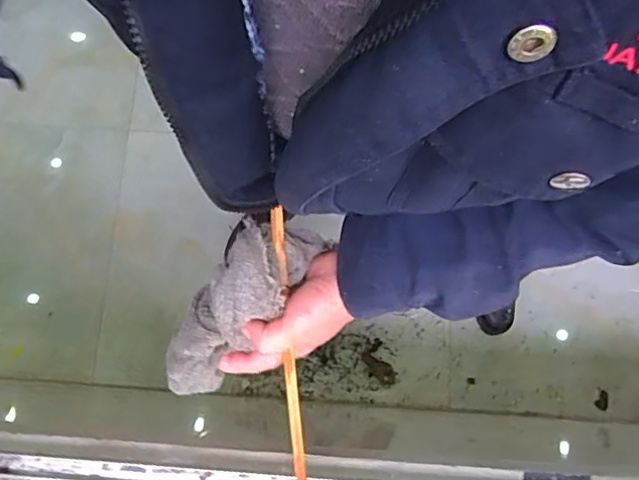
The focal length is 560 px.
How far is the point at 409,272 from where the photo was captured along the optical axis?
402 millimetres

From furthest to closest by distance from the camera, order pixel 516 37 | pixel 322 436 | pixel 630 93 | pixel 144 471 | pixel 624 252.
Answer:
pixel 322 436 > pixel 144 471 > pixel 624 252 > pixel 630 93 > pixel 516 37

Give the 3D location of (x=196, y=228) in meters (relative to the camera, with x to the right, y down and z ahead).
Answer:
(-0.282, -0.027, 1.286)

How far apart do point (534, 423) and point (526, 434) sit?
29mm

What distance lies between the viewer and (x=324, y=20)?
0.230 metres

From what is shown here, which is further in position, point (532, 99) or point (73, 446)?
point (73, 446)

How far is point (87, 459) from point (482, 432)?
33.76 inches

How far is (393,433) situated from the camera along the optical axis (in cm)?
117.1

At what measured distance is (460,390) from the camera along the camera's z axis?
3.914 feet

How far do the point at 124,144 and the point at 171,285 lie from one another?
0.368m

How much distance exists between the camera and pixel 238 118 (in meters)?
0.276

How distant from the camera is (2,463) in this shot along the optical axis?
497 millimetres

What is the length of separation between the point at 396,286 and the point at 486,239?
73mm

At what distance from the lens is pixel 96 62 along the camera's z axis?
134.8 cm

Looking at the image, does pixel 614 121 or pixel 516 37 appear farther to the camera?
pixel 614 121

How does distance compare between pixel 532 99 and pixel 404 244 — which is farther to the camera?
pixel 404 244

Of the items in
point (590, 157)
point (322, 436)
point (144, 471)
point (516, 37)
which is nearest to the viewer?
point (516, 37)

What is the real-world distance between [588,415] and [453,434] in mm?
282

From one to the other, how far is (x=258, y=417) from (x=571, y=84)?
1.113 meters

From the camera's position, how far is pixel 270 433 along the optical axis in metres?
1.175

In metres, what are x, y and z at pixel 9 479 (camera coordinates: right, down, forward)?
(-0.275, 0.212, 0.498)

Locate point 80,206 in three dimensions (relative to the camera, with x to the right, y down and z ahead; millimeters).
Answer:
(-569, -80, 1335)

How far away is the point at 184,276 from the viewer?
126.2 centimetres
